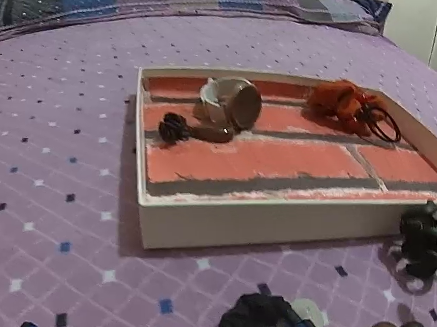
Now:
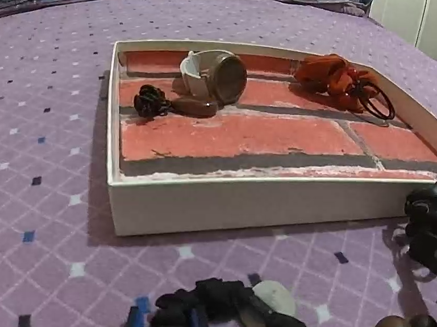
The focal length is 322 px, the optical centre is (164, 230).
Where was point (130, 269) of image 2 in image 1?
[155, 277]
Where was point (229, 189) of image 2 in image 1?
[245, 210]
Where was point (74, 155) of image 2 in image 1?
[104, 175]
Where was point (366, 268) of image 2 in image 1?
[364, 280]
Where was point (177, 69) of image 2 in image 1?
[198, 95]
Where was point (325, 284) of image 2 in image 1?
[325, 294]
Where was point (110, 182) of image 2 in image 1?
[141, 202]
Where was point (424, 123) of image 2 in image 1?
[428, 145]
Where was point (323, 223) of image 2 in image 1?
[326, 241]
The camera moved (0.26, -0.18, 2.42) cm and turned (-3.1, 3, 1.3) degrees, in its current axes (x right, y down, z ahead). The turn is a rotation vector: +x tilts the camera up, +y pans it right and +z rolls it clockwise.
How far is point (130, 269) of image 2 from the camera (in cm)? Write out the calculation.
Match in image 1: (155, 277)
Lens distortion: small
Corrected for the turn = (155, 277) rotated by (3.1, -3, -1.3) degrees = (139, 260)
Shift in x = 139 - 130 = 9 px, too small to triangulate
Depth ≈ 14.9 cm
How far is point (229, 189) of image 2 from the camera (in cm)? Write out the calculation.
Match in image 1: (245, 210)
Lens distortion: small
Corrected for the turn = (245, 210) rotated by (3.1, -3, -1.3) degrees = (227, 191)
Shift in x = 227 - 229 = -2 px, too small to triangulate
Depth ≈ 14.3 cm
